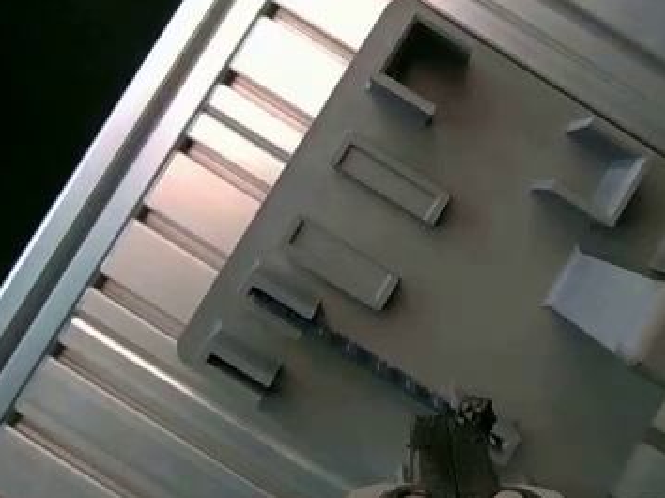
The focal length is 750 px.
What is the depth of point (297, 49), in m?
0.374
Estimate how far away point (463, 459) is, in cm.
14.3
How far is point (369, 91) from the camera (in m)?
0.366
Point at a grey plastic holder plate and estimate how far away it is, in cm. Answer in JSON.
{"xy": [412, 228], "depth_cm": 36.3}
